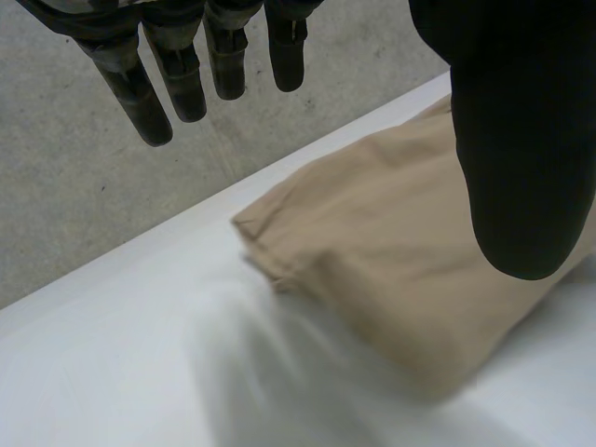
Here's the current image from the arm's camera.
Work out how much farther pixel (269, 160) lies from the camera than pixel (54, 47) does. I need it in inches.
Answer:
7.3 inches.
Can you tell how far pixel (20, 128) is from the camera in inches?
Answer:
21.8 inches.
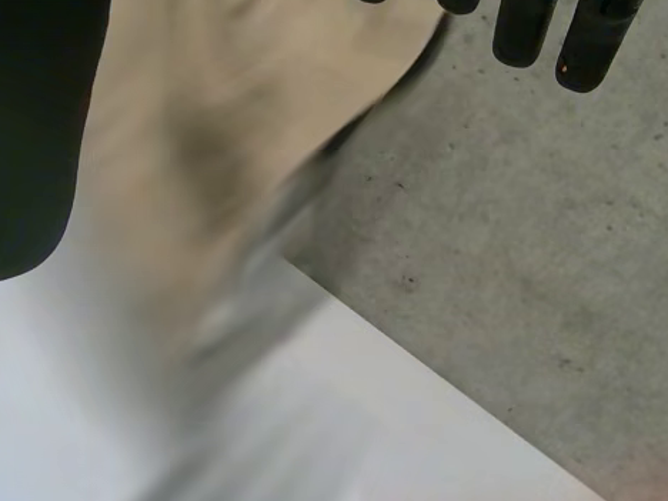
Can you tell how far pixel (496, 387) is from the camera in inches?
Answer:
27.2 inches.
